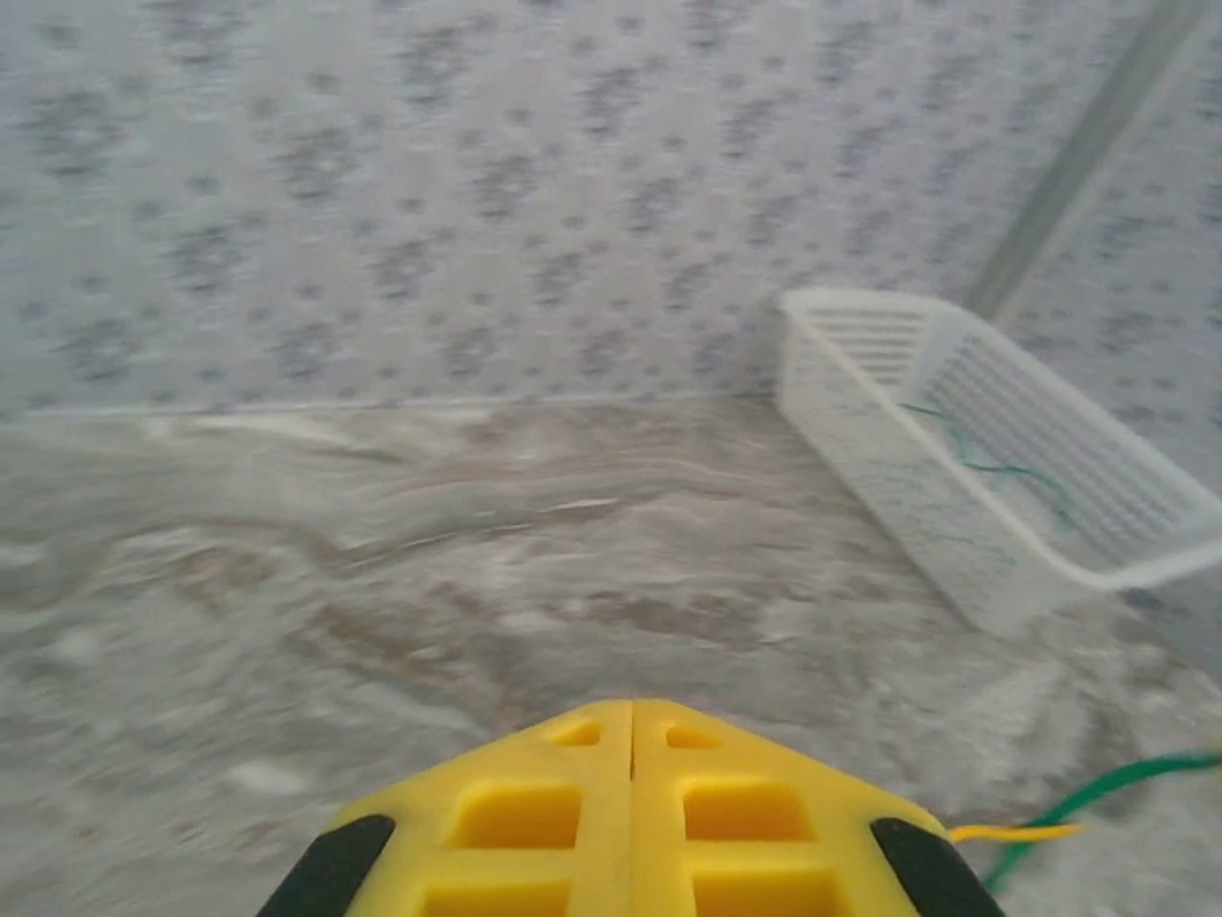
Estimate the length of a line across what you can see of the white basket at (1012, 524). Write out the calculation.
Real size ≈ 31.3 cm
Edges: (786, 323), (1132, 587)
Apparent size = √((1132 - 786)² + (587 - 323)²) = 435 px
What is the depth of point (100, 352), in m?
0.447
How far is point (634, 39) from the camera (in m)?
0.461
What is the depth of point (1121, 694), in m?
0.542
